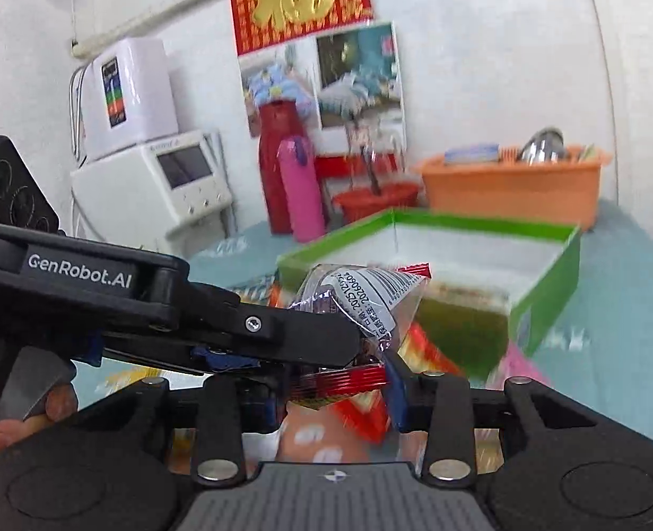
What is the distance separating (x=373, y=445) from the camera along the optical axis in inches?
9.58

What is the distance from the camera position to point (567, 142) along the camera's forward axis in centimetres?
64.9

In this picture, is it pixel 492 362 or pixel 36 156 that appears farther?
pixel 36 156

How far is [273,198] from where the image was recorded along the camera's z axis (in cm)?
82.0

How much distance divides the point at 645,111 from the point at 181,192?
1.030 meters

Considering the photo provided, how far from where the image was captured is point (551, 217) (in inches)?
19.75

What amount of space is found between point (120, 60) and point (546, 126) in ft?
3.182

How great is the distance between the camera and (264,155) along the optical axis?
0.807 meters

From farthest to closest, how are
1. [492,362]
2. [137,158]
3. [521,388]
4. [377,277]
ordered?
[137,158] → [492,362] → [377,277] → [521,388]

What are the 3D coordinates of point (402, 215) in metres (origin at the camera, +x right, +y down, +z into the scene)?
(0.105, -0.069, 0.542)

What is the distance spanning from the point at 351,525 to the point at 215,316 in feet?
0.194

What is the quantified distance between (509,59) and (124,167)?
0.889m

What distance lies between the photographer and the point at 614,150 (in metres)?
0.606

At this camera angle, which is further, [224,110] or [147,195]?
[224,110]

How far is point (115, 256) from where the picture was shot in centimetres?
7.3

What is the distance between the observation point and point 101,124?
872 millimetres

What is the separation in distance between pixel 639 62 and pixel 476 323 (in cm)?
70.9

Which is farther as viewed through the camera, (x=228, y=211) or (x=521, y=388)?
(x=228, y=211)

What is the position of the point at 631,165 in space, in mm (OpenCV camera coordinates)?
(607, -198, 598)

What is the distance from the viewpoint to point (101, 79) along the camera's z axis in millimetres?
815

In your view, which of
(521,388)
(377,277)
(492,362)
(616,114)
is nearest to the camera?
(521,388)

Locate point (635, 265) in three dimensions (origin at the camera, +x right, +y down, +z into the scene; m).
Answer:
(0.377, 0.001, 0.376)

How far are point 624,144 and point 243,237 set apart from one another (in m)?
0.854
